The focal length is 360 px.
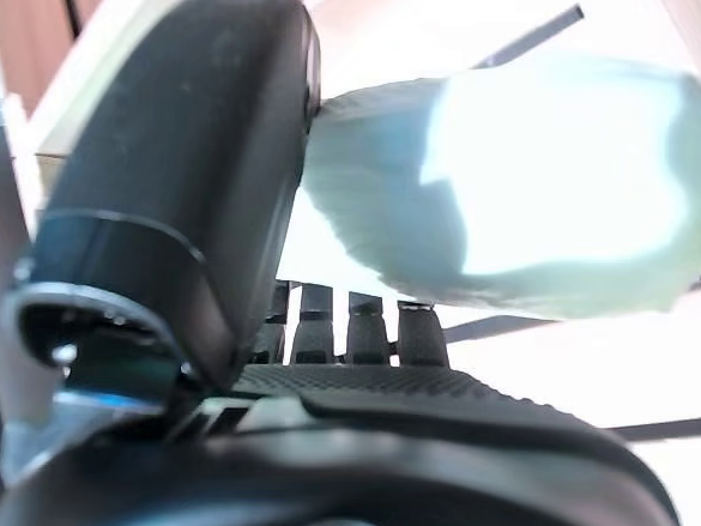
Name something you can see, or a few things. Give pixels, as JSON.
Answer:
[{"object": "pale cabbage", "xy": [517, 191]}]

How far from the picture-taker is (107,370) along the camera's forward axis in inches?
1.97

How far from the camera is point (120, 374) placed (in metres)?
0.05

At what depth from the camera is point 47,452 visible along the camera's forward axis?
0.05 m

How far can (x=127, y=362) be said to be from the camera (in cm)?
5.1

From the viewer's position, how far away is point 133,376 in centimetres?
5.0

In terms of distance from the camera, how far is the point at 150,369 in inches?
2.01

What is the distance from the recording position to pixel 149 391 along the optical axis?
0.05 m
